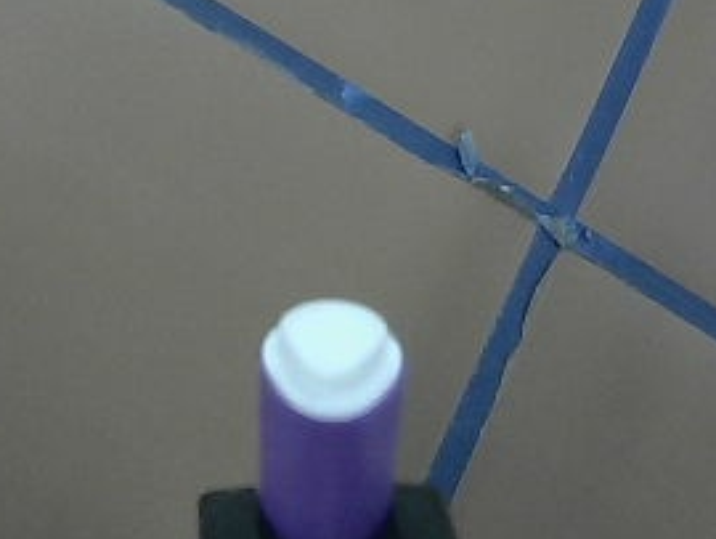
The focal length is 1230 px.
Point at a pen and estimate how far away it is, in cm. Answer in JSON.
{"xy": [322, 452], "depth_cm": 13.4}
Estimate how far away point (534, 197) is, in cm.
39.3
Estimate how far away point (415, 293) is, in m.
0.373
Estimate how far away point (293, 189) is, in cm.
37.3
